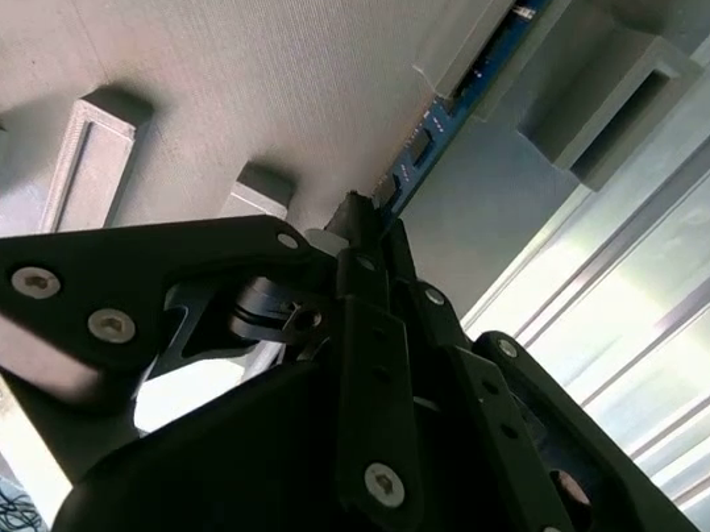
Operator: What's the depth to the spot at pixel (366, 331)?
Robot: 96 mm
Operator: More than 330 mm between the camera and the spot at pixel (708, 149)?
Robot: Nope
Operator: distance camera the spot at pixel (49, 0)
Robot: 133 mm
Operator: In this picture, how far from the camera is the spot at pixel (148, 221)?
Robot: 165 mm
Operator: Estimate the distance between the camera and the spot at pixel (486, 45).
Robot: 118 mm
